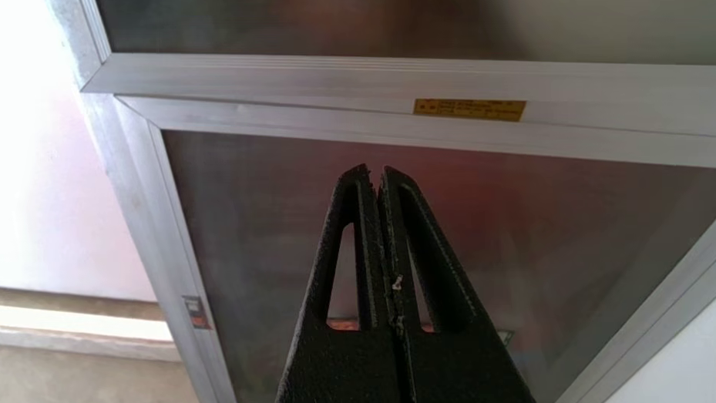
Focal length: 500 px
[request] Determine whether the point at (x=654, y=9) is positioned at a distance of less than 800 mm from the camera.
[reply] yes
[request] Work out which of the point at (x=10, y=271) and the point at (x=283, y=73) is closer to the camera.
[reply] the point at (x=283, y=73)
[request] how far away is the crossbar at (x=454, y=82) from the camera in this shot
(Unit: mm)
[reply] 397 mm
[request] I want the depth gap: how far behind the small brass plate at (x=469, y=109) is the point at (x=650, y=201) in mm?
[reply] 71 mm
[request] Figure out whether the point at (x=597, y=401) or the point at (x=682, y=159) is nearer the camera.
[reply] the point at (x=682, y=159)
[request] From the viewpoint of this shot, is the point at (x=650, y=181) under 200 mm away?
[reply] no
